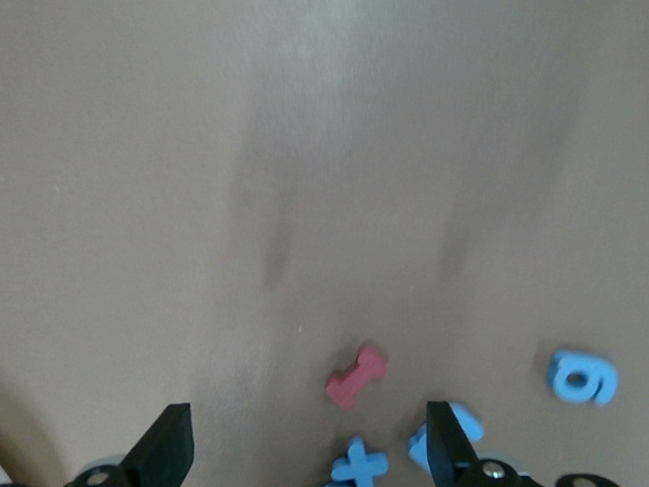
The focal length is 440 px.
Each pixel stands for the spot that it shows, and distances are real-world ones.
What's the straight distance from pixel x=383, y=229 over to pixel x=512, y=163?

Pixel x=383, y=229 and pixel x=512, y=163 are 7.1 cm apart.

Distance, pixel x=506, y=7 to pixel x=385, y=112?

A string stretched from pixel x=506, y=7 to pixel x=385, y=112 would measure 7.4 cm.

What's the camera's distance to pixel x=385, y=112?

The range from the camera to pixel x=385, y=112 is 21.2 cm.

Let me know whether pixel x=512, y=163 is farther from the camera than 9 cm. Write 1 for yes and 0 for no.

1

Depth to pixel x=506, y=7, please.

From the lens, pixel x=506, y=7 is about 20.4 cm away.

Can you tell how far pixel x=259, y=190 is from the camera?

Judging by eye, pixel x=259, y=190 is 21.9 cm from the camera.

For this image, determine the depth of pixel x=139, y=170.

The depth of pixel x=139, y=170 is 22.0 cm.

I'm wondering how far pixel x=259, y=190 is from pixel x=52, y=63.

The 3D distance between pixel x=52, y=63 and pixel x=259, y=190 comes to 11.5 cm.

